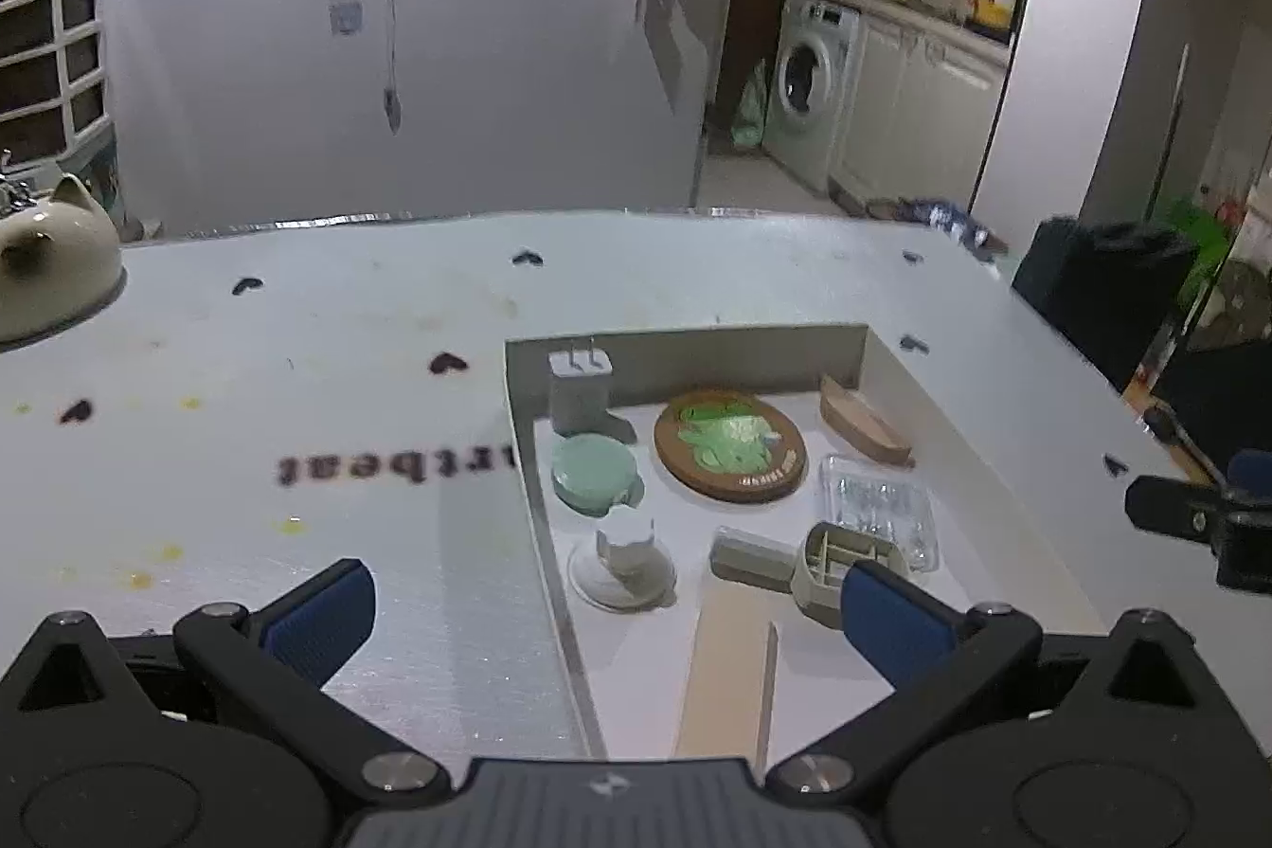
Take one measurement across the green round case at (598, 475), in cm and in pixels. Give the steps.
Actual size ≈ 5.0 cm
Edge pixels: (551, 475), (639, 475)
Size in pixels = 639 − 551 = 88 px
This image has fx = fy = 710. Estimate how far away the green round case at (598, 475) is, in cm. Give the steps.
Depth = focal length × actual size / size in pixels = 710 × 5.0 / 88 = 40.3 cm
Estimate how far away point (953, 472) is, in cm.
41.3
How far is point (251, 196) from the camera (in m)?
1.165
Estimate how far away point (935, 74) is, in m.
1.986
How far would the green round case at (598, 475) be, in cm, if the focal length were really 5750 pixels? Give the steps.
Depth = focal length × actual size / size in pixels = 5750 × 5.0 / 88 = 326.7 cm
